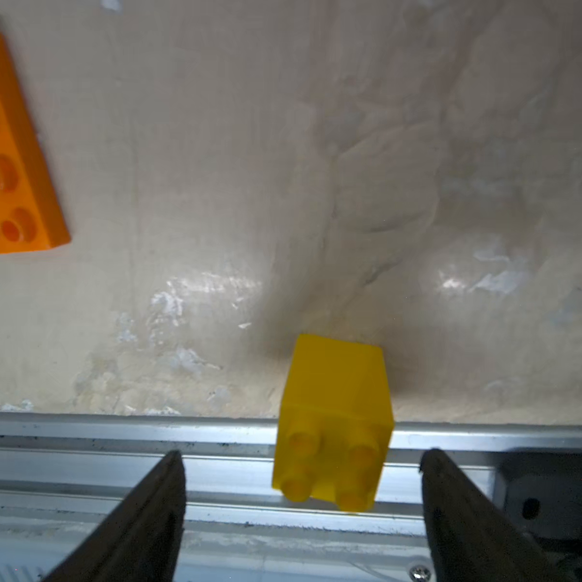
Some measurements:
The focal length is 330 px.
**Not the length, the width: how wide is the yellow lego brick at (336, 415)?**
about 31 millimeters

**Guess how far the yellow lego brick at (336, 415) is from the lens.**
about 90 millimeters

